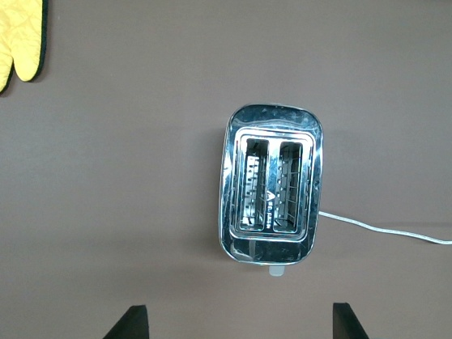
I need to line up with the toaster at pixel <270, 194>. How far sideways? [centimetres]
right by 2.8 centimetres

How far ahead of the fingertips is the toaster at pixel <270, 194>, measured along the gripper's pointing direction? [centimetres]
32.1 centimetres

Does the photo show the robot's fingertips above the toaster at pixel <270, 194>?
no

